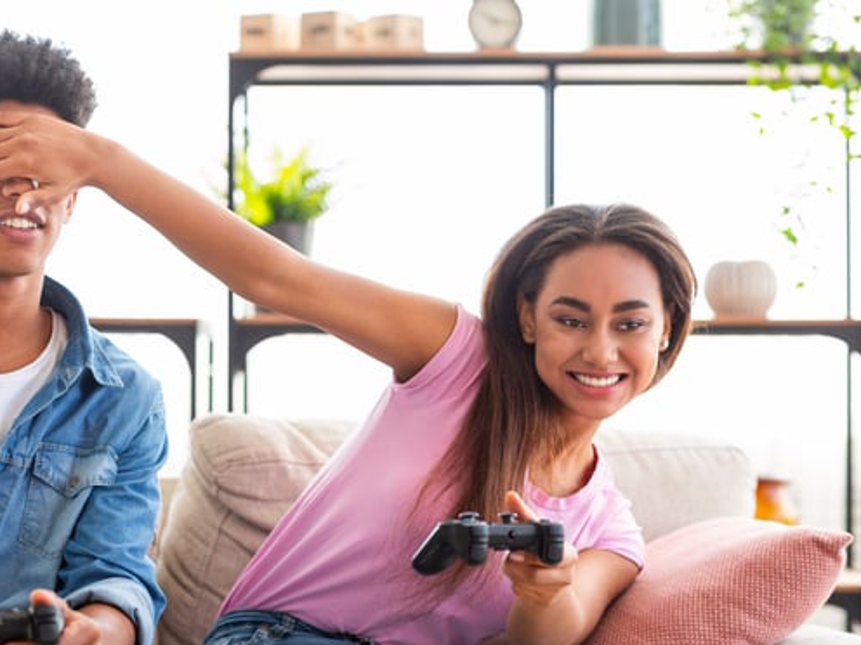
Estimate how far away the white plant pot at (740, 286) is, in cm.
294.3
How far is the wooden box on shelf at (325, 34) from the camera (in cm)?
294.5
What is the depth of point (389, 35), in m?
2.939
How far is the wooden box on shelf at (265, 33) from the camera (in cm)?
292.8
